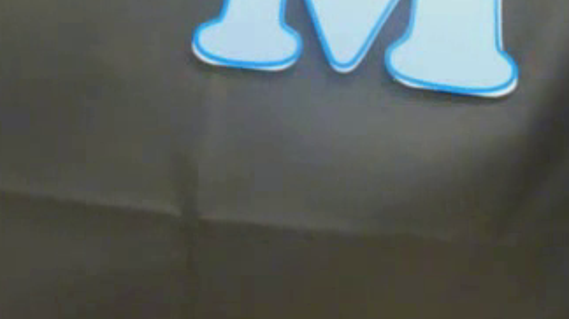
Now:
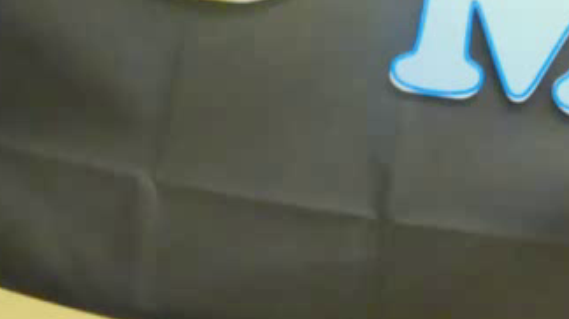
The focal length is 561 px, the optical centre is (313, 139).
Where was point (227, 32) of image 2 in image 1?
[18, 6]
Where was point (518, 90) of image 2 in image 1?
[344, 58]
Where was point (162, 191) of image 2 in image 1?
out of view
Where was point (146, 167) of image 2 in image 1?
out of view
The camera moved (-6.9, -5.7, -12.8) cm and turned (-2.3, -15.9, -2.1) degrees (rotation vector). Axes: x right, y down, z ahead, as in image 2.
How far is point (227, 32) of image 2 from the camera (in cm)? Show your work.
Match in image 1: (18, 6)
Lens distortion: too large to triangulate
Estimated depth ≈ 85.5 cm
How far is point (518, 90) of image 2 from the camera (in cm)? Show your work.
Match in image 1: (344, 58)
Lens distortion: too large to triangulate
Estimated depth ≈ 81.3 cm
